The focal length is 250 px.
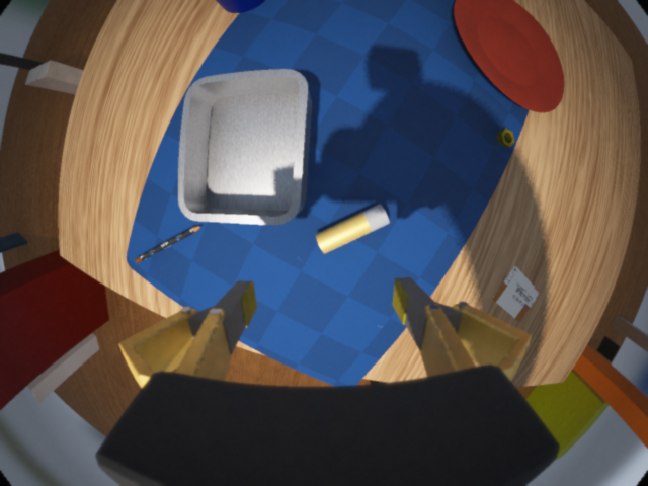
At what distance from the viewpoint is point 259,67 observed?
0.684ft

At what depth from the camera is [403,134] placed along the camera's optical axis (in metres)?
0.223

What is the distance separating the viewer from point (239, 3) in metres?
0.168

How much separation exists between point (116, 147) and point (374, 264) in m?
0.363

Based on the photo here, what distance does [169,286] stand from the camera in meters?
0.270

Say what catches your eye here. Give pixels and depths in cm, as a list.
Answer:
- card (516, 294): 26.1 cm
- nut (508, 137): 21.1 cm
- tray (245, 147): 22.7 cm
- battery (352, 228): 22.6 cm
- pencil (167, 243): 24.9 cm
- plate (510, 54): 18.2 cm

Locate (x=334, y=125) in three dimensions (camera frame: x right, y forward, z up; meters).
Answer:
(0.010, 0.223, 0.116)

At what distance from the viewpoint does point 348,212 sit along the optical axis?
24.3 centimetres

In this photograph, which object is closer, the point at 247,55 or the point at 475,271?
the point at 247,55

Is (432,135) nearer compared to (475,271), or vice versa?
(432,135)

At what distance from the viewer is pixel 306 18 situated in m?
0.192

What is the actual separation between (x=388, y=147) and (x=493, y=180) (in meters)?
0.132

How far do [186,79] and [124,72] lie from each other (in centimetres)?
13.0

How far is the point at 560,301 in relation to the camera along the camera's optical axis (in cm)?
26.4

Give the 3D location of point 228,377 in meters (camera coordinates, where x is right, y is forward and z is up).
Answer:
(-0.610, 1.327, -0.855)

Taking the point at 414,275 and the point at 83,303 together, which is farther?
the point at 83,303

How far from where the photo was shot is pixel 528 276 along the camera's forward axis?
25.6 centimetres

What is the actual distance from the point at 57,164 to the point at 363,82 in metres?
2.293
